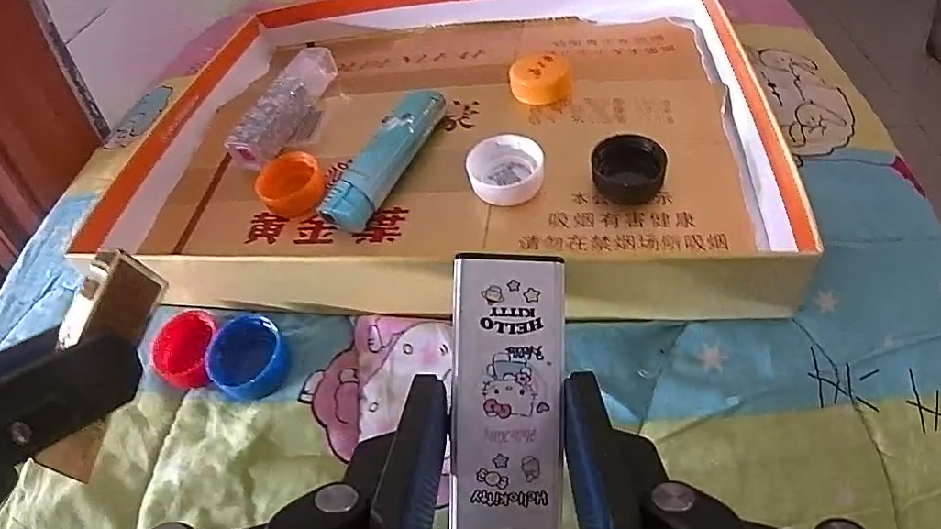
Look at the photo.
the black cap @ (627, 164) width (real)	30 mm.
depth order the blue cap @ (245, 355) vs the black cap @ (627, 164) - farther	The black cap.
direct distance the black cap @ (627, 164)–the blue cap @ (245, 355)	166 mm.
